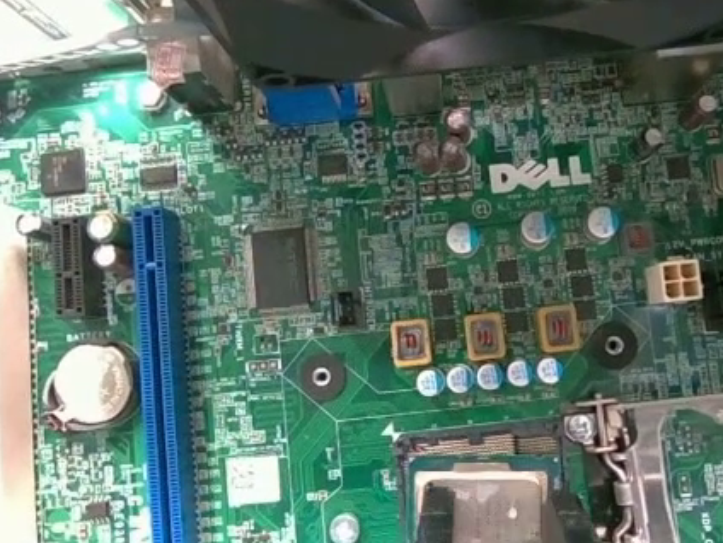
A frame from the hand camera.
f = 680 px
Scanning the photo bottom row first and moving up, which gets encountered earlier, the cpu or the round coin battery at 89,385? -> The cpu
Would a block dropped immediately to the image-left of the cpu crowd the space between the cpu and the round coin battery at 89,385? -> Yes
Putting the round coin battery at 89,385 into the spot the cpu currently occupies means moving it which way in the image, right or left? -> Right
Which direction, left or right, would a camera pan that heads toward the socket? -> Right
Which side of centre, left or right, is the only one the socket is present in? -> Right
